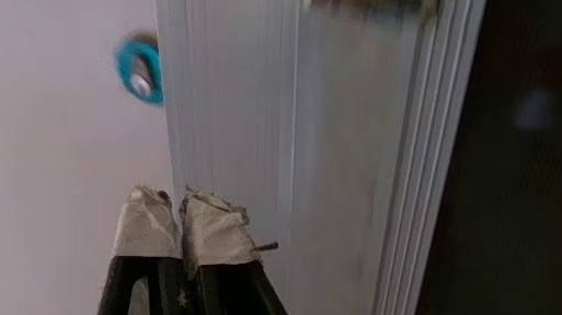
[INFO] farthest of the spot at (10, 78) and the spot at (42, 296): the spot at (42, 296)
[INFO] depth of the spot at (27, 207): 24.5 in
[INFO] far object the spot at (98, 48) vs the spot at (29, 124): the spot at (29, 124)
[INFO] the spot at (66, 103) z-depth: 20.5 in
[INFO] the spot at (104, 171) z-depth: 21.3 in
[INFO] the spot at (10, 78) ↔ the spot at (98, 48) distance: 4.0 in
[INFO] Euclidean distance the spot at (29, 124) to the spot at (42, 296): 9.4 in
